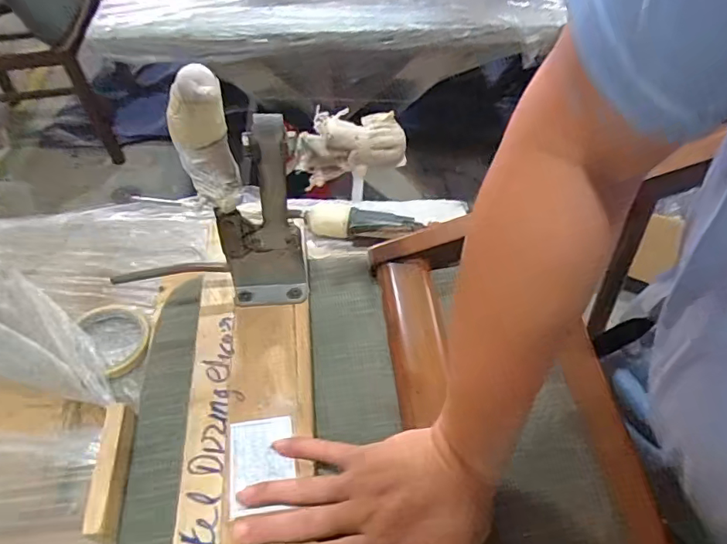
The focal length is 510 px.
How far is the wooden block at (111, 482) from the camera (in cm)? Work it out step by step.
Opposite edges: (124, 404), (97, 542)
True size ≈ 11.1 cm
Size in pixels = √((124 - 97)² + (542 - 404)²) = 141 px
Depth = focal length · true size / size in pixels = 510 · 11.1 / 141 = 40.1 cm
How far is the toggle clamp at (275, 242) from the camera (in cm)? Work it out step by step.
Opposite edges: (182, 68), (303, 300)
True size ≈ 21.3 cm
Size in pixels = √((303 - 182)² + (300 - 68)²) = 262 px
Depth = focal length · true size / size in pixels = 510 · 21.3 / 262 = 41.5 cm
